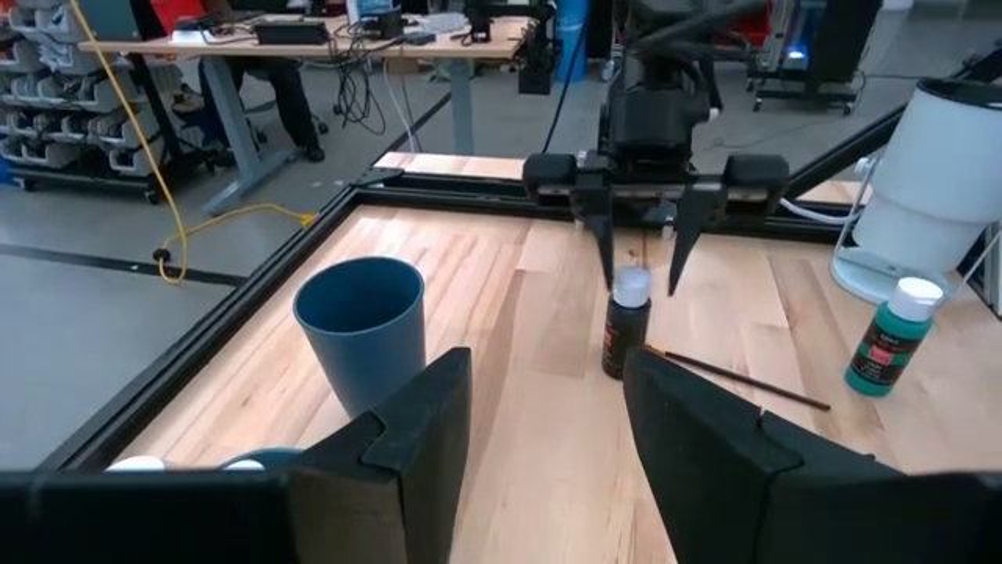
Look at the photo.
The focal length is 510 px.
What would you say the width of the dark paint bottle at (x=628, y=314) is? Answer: ~3.3 cm
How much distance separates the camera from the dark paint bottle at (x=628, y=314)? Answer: ~39.2 cm
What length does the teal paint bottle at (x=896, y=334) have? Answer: ~9.9 cm
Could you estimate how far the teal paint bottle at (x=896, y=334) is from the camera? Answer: ~37.4 cm
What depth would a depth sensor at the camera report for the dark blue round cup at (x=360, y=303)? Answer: ~37.6 cm
